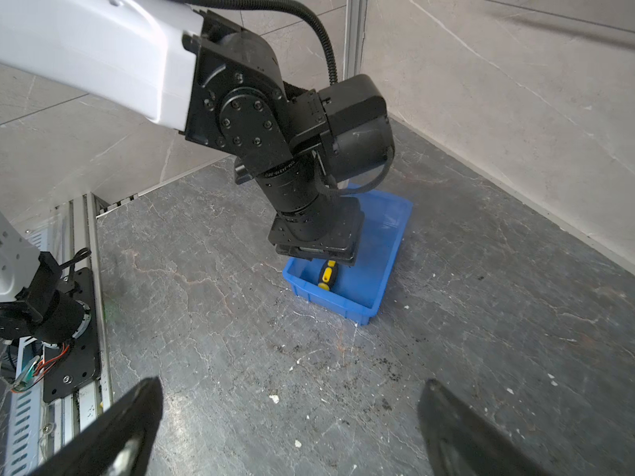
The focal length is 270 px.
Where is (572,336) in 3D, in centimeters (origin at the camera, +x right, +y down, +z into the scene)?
(32.2, 11.7, 37.4)

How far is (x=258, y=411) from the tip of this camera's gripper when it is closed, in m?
0.285

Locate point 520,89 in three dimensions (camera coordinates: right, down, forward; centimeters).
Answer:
(32.7, -22.7, 47.0)

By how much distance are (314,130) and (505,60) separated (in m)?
0.460

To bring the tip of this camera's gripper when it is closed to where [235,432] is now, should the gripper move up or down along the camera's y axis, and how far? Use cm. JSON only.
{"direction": "down", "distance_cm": 17.0}

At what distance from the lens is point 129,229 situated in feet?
1.650

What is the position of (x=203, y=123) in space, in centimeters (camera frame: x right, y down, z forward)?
(-7.2, -6.8, 16.0)

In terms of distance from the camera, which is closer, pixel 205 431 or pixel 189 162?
pixel 205 431

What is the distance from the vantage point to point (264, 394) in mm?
337

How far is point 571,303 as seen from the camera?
1.309 ft

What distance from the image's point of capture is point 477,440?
68mm

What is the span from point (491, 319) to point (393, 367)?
152 millimetres

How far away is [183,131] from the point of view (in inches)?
6.31

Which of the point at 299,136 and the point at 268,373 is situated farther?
the point at 268,373

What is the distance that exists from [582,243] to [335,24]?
2.140 feet

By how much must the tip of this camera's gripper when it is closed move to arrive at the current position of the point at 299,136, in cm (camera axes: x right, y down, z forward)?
(-0.4, -11.9, 9.8)

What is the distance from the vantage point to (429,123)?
0.638m

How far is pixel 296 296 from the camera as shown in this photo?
16.24 inches

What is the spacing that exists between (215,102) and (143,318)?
14.86 inches

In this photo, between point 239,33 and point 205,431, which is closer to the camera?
point 239,33

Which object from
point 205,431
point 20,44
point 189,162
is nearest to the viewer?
point 20,44

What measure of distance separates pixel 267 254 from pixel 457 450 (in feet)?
1.321

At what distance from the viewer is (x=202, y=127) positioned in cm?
16.1

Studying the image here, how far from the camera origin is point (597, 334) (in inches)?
14.76

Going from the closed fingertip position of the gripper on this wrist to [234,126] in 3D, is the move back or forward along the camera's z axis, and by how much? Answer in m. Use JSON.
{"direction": "forward", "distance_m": 0.071}

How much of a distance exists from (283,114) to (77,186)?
0.640 meters

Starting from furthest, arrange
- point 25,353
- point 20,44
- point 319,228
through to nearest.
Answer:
point 25,353 > point 319,228 > point 20,44
